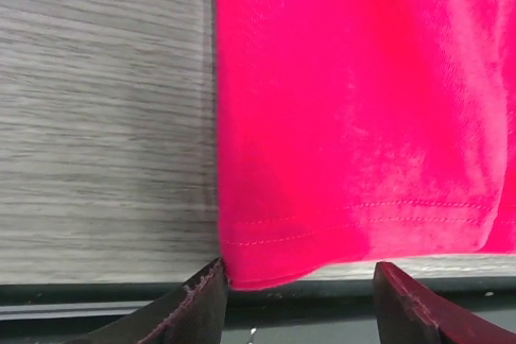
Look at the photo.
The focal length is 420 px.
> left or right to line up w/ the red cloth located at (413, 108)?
That's right.
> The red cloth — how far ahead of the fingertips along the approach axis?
Something like 0.036m.
